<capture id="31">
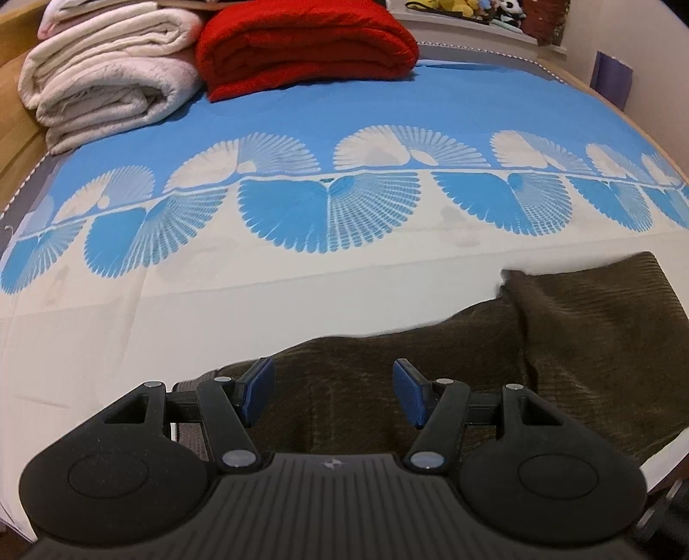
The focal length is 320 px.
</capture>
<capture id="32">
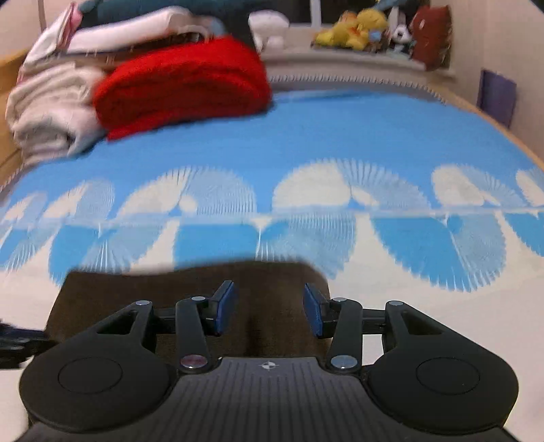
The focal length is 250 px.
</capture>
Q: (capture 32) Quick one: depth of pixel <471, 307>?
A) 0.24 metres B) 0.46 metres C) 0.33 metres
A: A
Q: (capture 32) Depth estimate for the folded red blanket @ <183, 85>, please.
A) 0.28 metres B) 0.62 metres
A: B
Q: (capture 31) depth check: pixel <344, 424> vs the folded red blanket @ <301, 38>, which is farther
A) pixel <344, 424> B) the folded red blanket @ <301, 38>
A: B
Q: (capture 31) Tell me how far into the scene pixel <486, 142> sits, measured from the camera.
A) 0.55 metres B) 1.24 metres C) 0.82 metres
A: A
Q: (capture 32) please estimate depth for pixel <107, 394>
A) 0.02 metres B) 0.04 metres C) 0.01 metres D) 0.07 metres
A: B
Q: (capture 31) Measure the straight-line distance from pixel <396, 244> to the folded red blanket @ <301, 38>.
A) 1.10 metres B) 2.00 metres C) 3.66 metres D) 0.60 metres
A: D
